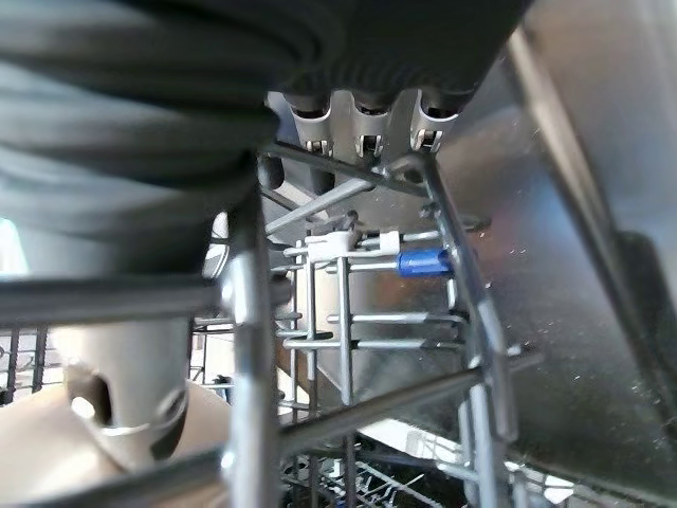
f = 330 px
What is the distance between the camera and the spot at pixel (248, 231) in centimeters? Tell me briefly. -> That's 6.6 cm.
From this vantage point, how far off is the spot at pixel (33, 243) in centimeters? Tell me briefly. -> 5.6 cm.
What's the distance from my viewpoint to the spot at pixel (509, 404) in centimeters? Tell me briefly. -> About 9.7 cm from the camera.
how far is it the spot at pixel (384, 23) to the spot at pixel (509, 404)
Answer in centimeters. Tell me briefly. -> Best guess: 10.1 cm.
Does the camera see the spot at pixel (415, 397) from a shorter distance than the spot at pixel (433, 157)? Write 1 for yes and 0 for no. -> 1
How far off is the spot at pixel (384, 23) from whoever took this picture in centimeters? Tell me briefly. -> 6.1 cm.
please estimate depth for the spot at pixel (166, 78)
Answer in centimeters. Tell me briefly. -> It's roughly 4.7 cm from the lens.
